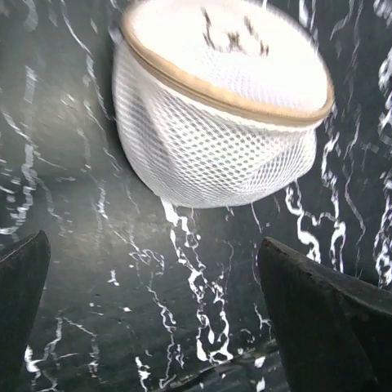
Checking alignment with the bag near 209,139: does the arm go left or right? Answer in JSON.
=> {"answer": "right"}
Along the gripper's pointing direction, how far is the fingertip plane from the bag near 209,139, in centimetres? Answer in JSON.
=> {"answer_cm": 9.0}
